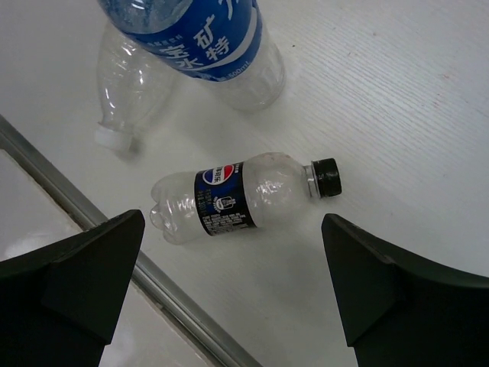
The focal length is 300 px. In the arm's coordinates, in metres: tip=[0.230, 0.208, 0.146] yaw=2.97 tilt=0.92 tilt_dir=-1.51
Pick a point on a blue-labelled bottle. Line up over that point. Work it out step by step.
Blue-labelled bottle: at (216, 41)
Spot straight below the gripper: (269, 209)
Offset right in the image ≈ -0.004 m
Offset up in the image ≈ 0.084 m
Image right, in the arm's axes = (cos(yaw), sin(yaw)) = (cos(2.97), sin(2.97)) = (-0.985, 0.171)
Image up, in the arm's axes = (-sin(yaw), cos(yaw)) = (-0.171, -0.985)
Move = offset right · image right + offset up · image up = -0.004 · (-0.985, 0.171) + 0.084 · (-0.171, -0.985) = (-0.010, -0.083) m
Target = tip + move = (0.230, 0.208) + (-0.010, -0.083) = (0.220, 0.125) m
Length of the move = √((-0.010)² + (-0.083)²) = 0.084 m
Lined up before the move (within 0.02 m)? 0.084 ≥ 0.02, so no
